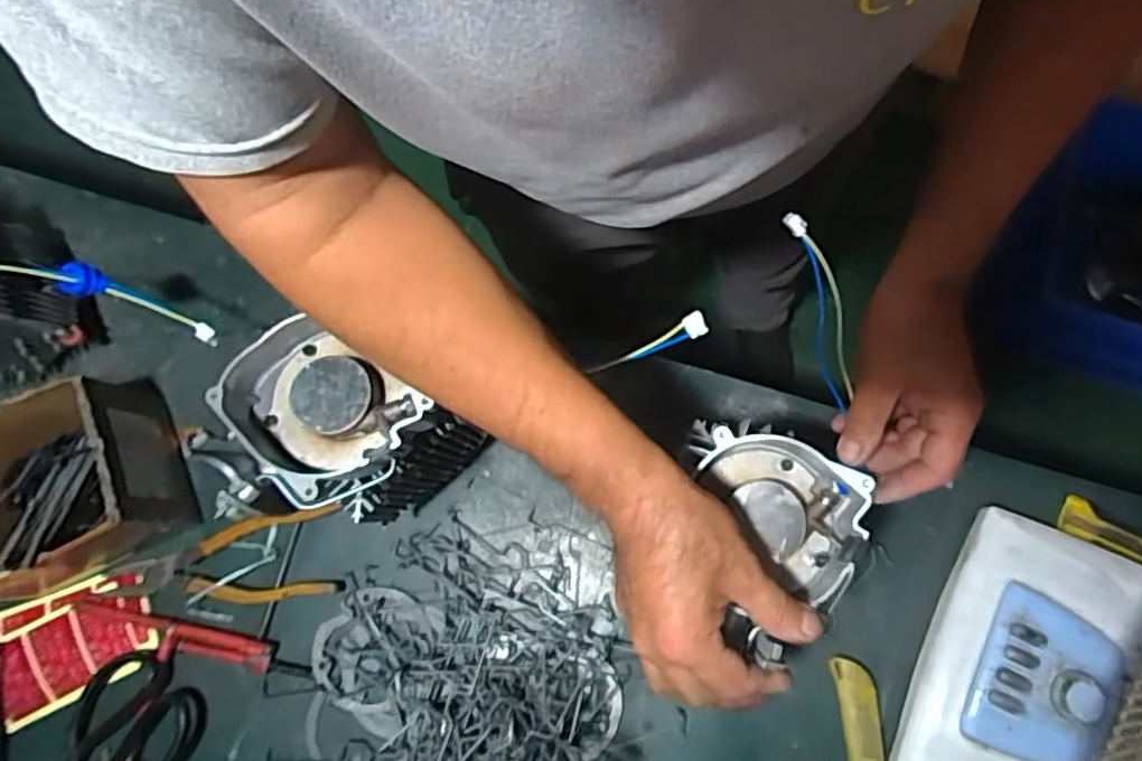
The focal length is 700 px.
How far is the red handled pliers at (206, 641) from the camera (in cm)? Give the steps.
Edges: (73, 606), (310, 670)
Physical size across the view ≈ 20.7 cm
Apparent size = √((310 - 73)² + (670 - 606)²) = 245 px
Distance from the camera = focal length · physical size / apparent size = 700 · 20.7 / 245 = 59.1 cm
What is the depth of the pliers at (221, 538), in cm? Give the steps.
Edges: (102, 594), (338, 505)
Physical size across the view ≈ 21.7 cm
Apparent size = √((338 - 102)² + (594 - 505)²) = 252 px
Distance from the camera = focal length · physical size / apparent size = 700 · 21.7 / 252 = 60.3 cm
